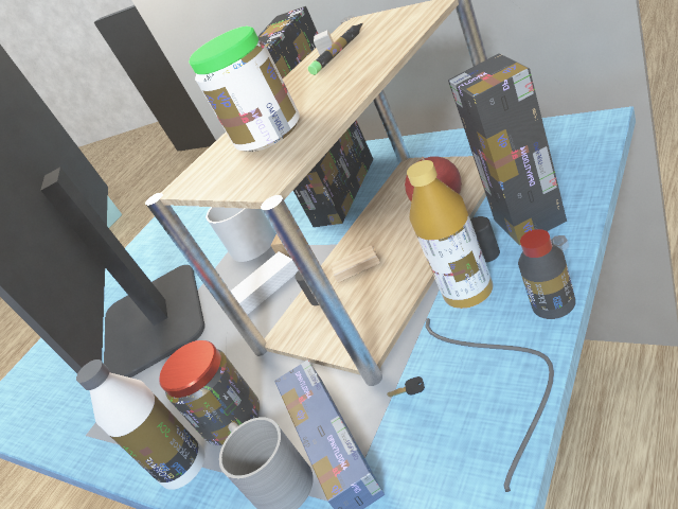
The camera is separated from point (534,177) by 0.74 meters.
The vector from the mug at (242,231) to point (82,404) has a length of 0.35 meters.
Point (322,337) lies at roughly 0.79 meters from the camera.
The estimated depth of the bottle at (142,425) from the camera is 0.65 meters.
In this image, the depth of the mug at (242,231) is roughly 0.99 meters.
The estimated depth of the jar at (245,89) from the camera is 0.63 meters.
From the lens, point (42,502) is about 1.75 meters away.
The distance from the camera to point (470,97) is 0.67 meters.
